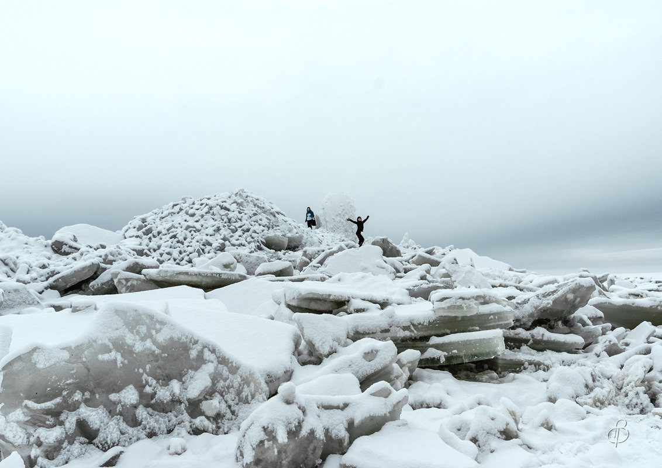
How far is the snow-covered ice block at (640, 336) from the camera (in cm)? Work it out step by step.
Edges: (650, 322), (626, 346)
Physical size ≈ 34.4 cm
Size in the image = √((650 - 626)² + (346 - 322)²) = 34 px
Focal length ≈ 430 px
Depth = focal length · physical size / size in the image = 430 · 34.4 / 34 = 435.1 cm
